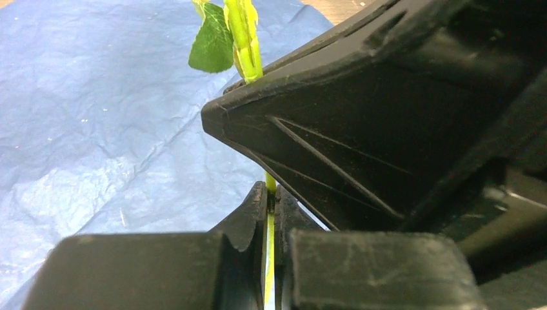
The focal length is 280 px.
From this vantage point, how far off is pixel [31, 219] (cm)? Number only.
28.1

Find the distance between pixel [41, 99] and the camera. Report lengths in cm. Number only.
32.0

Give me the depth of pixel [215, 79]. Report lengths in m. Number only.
0.384

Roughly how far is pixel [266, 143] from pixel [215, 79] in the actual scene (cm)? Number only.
31.6

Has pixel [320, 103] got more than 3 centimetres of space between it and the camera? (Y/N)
Y

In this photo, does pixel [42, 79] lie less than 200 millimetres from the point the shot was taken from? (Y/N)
N

